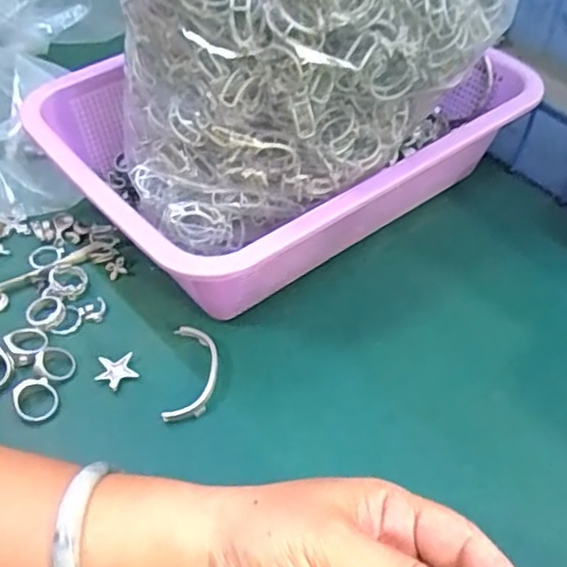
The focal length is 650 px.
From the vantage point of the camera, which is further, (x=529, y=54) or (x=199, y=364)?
(x=529, y=54)

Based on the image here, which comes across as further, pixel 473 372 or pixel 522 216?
pixel 522 216

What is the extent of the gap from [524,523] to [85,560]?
8.46 inches

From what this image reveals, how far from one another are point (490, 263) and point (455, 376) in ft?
0.33

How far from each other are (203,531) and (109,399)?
5.84 inches

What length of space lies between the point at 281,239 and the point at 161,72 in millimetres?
112

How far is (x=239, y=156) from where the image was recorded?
35.5cm

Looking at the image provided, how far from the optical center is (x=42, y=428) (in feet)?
1.17

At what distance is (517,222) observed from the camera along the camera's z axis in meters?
0.48

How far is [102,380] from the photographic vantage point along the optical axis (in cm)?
37.4

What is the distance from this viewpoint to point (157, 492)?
0.844 feet

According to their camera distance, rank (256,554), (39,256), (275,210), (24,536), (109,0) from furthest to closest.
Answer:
(109,0) > (39,256) > (275,210) > (24,536) > (256,554)

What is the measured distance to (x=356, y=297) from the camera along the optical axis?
0.42 metres

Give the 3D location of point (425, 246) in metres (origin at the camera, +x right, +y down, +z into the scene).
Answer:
(0.098, -0.026, 0.456)

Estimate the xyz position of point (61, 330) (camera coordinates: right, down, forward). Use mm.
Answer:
(-138, 29, 400)

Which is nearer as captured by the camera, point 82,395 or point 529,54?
point 82,395

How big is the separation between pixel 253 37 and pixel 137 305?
0.620 feet

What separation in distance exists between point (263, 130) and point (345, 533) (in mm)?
212

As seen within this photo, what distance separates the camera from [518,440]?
0.36 metres

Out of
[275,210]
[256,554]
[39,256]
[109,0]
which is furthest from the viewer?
[109,0]

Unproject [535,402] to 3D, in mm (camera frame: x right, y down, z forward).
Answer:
(144, 68, 372)

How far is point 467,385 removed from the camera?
1.248 ft

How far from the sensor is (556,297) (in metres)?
0.43
